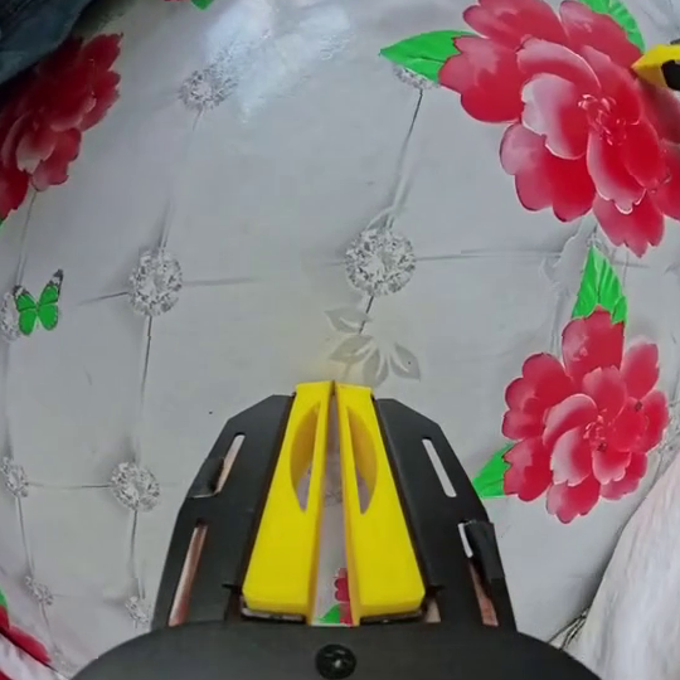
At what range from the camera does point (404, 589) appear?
0.189ft

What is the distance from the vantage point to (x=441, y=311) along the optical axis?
6.89 inches

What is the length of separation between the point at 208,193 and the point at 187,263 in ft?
0.127

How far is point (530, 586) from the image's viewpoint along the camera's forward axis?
178 millimetres

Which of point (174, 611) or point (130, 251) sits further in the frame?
point (130, 251)

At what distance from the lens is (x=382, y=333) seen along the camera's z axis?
6.92 inches

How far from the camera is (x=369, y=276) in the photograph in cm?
17.4

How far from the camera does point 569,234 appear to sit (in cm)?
17.0

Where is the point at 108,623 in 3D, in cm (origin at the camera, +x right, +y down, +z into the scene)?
(-18.7, 21.6, 18.5)

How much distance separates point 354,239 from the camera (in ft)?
0.568

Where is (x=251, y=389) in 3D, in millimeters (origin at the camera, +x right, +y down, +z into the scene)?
(-46, 25, 177)

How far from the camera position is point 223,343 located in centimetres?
17.6

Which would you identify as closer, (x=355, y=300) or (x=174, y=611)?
(x=174, y=611)

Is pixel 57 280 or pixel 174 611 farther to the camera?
pixel 57 280

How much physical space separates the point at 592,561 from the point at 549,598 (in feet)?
0.134

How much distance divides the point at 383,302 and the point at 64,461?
0.728 feet

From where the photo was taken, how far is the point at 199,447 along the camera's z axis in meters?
0.179

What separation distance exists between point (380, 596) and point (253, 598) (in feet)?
0.082

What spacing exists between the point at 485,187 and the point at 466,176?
1.1 cm

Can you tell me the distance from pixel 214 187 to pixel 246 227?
0.029 m

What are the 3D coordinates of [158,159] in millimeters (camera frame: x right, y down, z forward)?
(-100, -103, 172)
